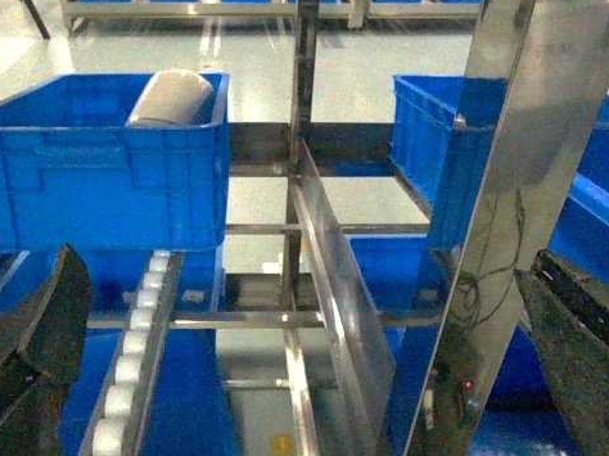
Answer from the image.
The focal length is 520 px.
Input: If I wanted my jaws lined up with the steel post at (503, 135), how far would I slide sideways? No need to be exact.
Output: Right by 8 centimeters.
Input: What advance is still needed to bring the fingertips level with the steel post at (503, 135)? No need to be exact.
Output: Roughly 10 centimeters.
